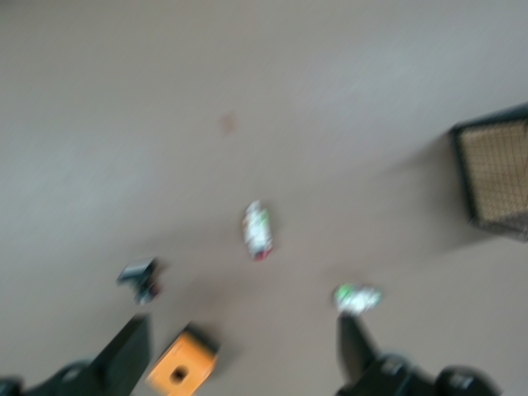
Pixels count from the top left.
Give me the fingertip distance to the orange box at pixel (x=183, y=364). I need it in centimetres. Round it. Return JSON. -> {"value_cm": 40}
